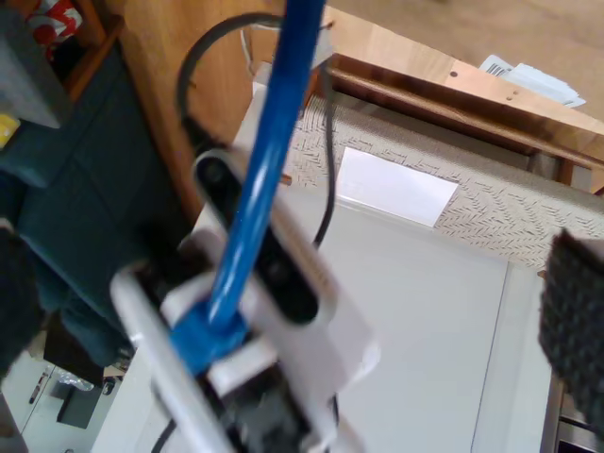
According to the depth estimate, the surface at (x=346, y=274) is 1.56 m from the camera.
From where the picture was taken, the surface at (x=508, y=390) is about 1.50 m away.
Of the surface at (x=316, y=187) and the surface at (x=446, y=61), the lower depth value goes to the surface at (x=446, y=61).
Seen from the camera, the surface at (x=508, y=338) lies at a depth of 1.56 m.
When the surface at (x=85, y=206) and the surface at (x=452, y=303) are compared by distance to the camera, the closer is the surface at (x=452, y=303).
